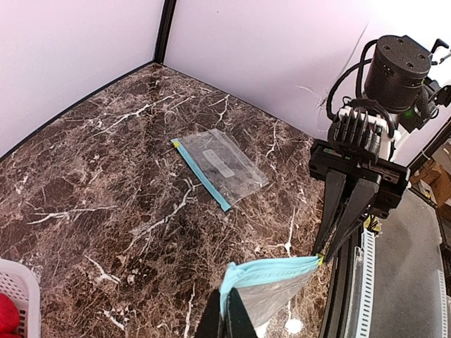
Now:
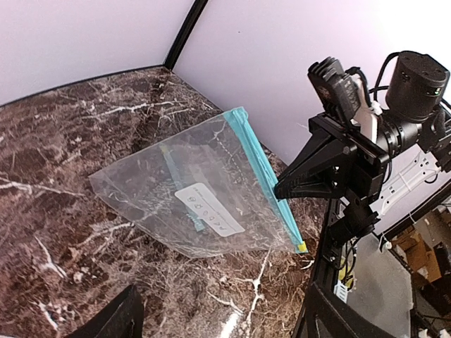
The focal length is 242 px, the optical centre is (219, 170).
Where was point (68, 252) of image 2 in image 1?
[117, 260]
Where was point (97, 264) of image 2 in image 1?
[145, 263]
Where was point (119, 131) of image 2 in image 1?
[131, 138]
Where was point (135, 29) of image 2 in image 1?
[118, 37]
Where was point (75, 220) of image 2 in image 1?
[115, 230]
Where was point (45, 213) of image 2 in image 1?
[87, 232]
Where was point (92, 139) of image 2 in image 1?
[109, 152]
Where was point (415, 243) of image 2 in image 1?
[438, 175]
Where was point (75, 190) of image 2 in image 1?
[107, 204]
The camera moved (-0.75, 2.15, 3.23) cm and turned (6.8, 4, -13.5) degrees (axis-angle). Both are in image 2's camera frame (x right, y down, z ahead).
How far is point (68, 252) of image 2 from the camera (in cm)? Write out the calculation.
Same point in image 1: (117, 260)
Lens distortion: too large to triangulate
Depth ≈ 27.4 cm
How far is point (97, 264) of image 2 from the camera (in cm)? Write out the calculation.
Same point in image 1: (145, 263)
Lens distortion: too large to triangulate
Depth ≈ 28.6 cm
